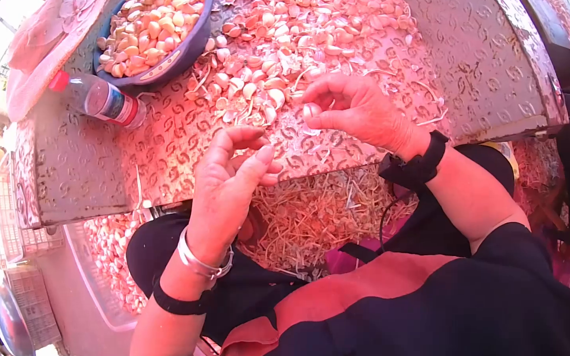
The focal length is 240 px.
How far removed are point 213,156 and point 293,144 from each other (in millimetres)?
198

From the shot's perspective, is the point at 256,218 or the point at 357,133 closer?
the point at 357,133

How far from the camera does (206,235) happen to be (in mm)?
199

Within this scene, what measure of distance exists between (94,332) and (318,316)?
1.664 metres

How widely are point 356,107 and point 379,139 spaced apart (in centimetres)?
4.2

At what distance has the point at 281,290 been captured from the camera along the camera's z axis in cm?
41.6

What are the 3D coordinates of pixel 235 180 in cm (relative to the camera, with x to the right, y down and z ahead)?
(-4.2, 0.2, 20.8)

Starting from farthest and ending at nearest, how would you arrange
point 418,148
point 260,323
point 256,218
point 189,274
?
point 256,218, point 260,323, point 418,148, point 189,274

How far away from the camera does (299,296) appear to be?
29.7 centimetres

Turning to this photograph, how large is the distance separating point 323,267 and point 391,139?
0.565 metres

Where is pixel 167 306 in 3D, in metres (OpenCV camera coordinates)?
(-0.118, 0.129, 0.201)

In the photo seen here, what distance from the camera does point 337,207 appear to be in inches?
26.76

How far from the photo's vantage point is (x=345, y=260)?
0.611m

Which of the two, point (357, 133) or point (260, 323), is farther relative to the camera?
point (260, 323)

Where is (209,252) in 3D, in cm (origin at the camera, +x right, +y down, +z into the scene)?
(-6.7, 6.6, 20.2)

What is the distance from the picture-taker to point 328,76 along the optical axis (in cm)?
24.8

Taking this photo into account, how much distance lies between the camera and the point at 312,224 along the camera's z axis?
695 millimetres

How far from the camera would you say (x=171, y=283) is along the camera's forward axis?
201 mm

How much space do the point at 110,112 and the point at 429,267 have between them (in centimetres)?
51.5

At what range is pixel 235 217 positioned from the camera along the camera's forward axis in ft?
0.651

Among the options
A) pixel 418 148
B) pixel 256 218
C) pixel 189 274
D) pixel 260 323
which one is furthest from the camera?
pixel 256 218

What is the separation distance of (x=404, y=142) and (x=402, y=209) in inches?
20.53
